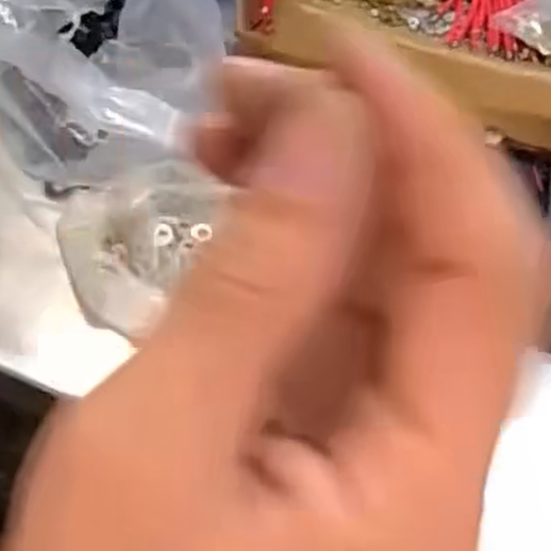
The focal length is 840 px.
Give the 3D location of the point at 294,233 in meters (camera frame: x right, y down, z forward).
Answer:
(0.003, -0.006, 0.124)

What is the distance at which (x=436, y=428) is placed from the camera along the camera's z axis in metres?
0.12

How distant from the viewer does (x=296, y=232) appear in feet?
0.41

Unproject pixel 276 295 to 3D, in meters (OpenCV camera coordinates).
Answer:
(0.000, 0.003, 0.124)

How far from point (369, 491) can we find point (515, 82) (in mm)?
399

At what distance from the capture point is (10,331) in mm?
422

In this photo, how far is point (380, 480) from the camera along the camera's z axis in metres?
0.12

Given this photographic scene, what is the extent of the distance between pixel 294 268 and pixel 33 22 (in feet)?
0.93

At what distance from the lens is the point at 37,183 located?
47.3 centimetres

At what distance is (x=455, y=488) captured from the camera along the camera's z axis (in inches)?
4.85

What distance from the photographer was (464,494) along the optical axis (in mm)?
124

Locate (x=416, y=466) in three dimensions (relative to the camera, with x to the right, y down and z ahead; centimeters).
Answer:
(1.9, 2.6, 12.2)

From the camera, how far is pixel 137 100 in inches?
15.77

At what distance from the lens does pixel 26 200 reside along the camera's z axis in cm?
46.8
